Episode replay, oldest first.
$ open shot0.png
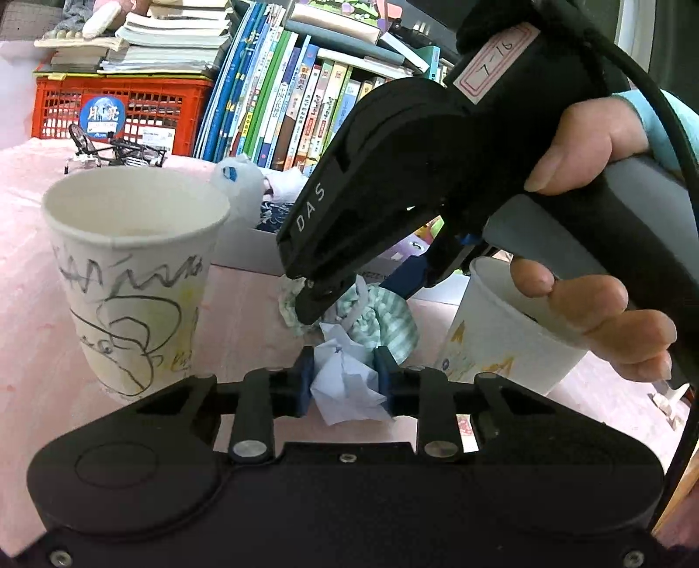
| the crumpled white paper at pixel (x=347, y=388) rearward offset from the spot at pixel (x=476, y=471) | 73 mm |
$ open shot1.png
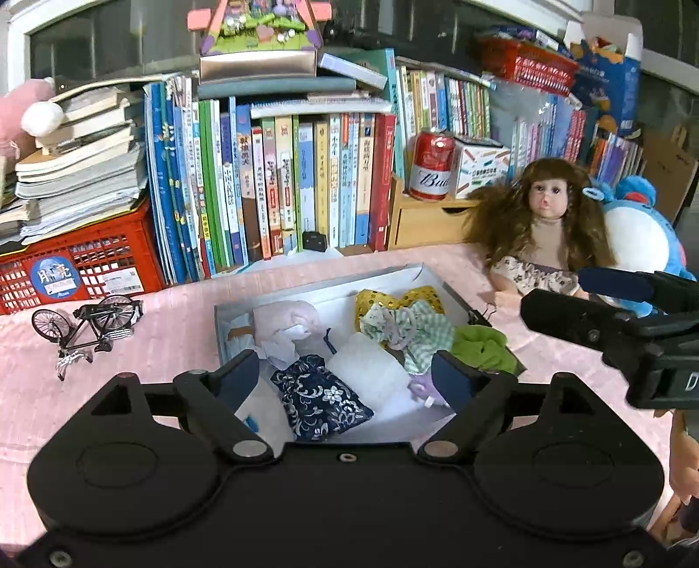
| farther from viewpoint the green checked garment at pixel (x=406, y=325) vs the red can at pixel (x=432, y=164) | the red can |
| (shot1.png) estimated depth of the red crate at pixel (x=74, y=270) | 357 mm |
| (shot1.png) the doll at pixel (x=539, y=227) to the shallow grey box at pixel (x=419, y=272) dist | 210 mm |
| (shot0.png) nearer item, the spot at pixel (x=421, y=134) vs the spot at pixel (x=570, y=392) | the spot at pixel (x=421, y=134) |
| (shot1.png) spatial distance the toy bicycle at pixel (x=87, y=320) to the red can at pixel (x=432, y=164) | 565 mm |
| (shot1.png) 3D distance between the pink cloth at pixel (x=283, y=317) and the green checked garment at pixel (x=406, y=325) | 131 mm |
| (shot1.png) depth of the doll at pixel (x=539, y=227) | 447 mm |
